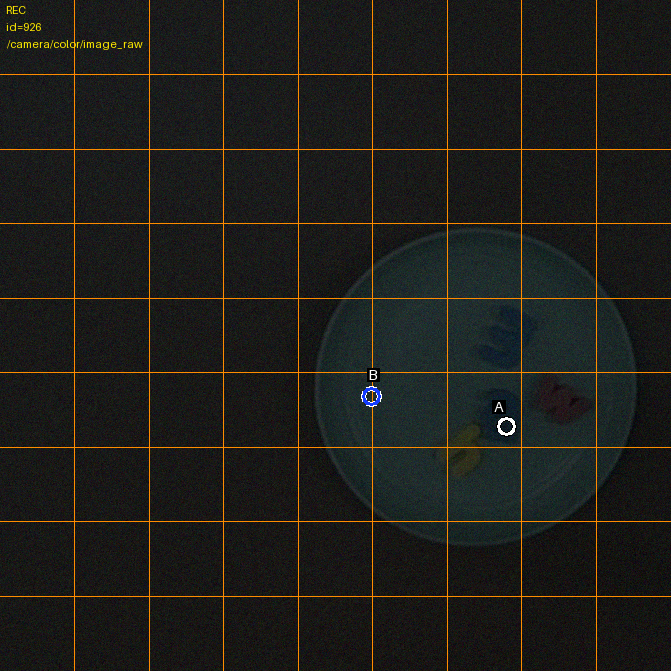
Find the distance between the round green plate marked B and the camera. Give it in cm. 57.3
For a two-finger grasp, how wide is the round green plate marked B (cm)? 20.0
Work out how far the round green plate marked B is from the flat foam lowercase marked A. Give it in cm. 8.9
